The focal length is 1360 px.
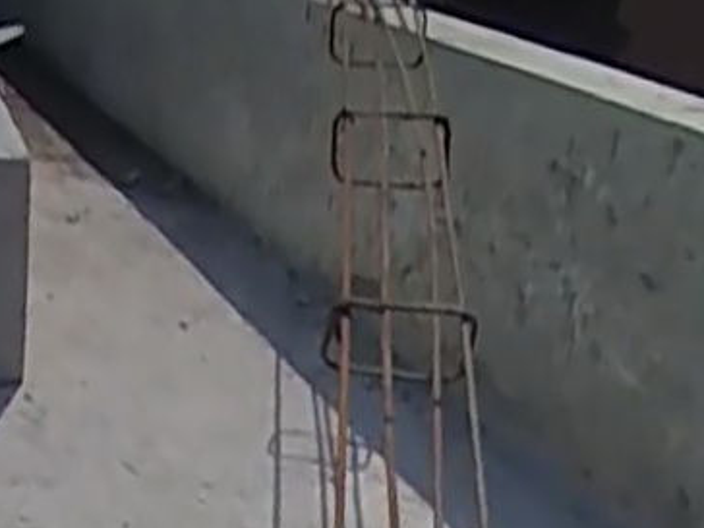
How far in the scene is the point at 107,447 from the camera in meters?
1.431

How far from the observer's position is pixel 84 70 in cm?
252.2

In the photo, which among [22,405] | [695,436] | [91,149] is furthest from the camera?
[91,149]

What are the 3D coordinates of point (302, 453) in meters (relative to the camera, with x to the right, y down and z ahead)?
(-0.054, 0.204, 1.473)

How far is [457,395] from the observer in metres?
1.015

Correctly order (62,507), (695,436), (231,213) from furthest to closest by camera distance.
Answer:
(231,213), (62,507), (695,436)

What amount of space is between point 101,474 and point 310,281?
50.2 centimetres

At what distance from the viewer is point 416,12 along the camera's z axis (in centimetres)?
158.6

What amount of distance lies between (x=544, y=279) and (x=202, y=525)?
432 millimetres

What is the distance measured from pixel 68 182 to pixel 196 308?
486 millimetres

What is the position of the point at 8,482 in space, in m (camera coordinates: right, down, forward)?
(-0.350, 0.223, 1.377)

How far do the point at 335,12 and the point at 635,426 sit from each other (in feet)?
2.178

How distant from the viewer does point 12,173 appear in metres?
1.441

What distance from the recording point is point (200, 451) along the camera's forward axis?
142.0cm

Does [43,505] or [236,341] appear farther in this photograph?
[236,341]

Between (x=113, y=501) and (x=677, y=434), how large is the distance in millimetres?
542

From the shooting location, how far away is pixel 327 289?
5.698 ft

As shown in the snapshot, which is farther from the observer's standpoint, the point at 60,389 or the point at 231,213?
the point at 231,213

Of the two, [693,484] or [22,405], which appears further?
[22,405]

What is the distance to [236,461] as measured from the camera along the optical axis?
1.400m

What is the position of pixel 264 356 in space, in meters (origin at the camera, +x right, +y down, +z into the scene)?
(-0.106, 0.111, 1.633)

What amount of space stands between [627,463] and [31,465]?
597 mm

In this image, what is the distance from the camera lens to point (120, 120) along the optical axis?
7.969ft
